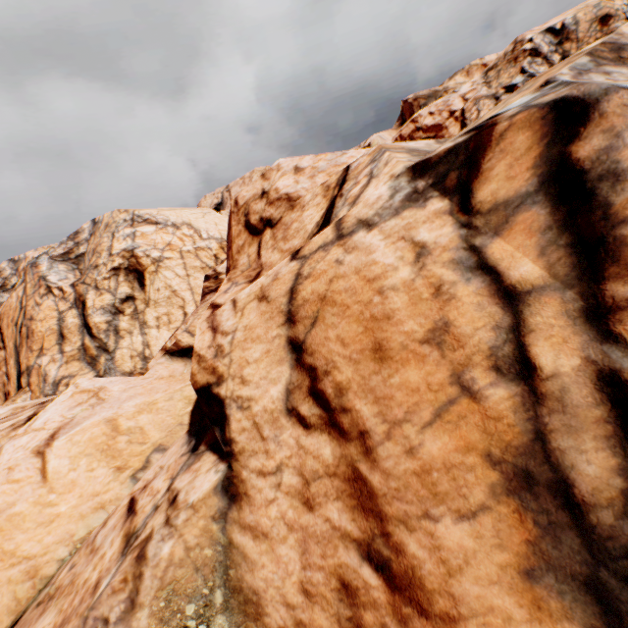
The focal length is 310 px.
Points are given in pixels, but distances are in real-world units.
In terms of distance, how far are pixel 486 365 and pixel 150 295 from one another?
1978 cm

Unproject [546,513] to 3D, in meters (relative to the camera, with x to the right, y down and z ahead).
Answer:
(1.93, 1.66, 2.61)

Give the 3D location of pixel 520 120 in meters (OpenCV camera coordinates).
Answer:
(2.25, -2.11, 3.43)

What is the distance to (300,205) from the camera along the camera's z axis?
666cm

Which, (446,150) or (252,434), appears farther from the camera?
(252,434)

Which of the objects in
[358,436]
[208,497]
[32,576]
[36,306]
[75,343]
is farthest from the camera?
[36,306]

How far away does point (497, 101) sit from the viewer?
119ft

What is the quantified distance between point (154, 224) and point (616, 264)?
22.7 metres

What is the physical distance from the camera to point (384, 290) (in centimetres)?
395

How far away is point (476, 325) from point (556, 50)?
4996cm

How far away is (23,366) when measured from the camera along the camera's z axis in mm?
19531

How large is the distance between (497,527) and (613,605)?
30.8 inches

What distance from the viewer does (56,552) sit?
592cm

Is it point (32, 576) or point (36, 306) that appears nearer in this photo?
point (32, 576)

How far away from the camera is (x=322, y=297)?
4457 millimetres

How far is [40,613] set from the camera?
184 inches

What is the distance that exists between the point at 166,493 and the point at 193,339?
496 centimetres

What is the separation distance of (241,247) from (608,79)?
7036 mm

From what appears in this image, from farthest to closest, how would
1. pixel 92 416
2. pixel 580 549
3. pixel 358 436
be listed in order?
pixel 92 416
pixel 358 436
pixel 580 549

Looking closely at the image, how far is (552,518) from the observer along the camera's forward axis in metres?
2.58

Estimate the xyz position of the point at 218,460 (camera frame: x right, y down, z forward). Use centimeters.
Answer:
(-152, 234, 500)

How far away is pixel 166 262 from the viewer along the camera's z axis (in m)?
19.4
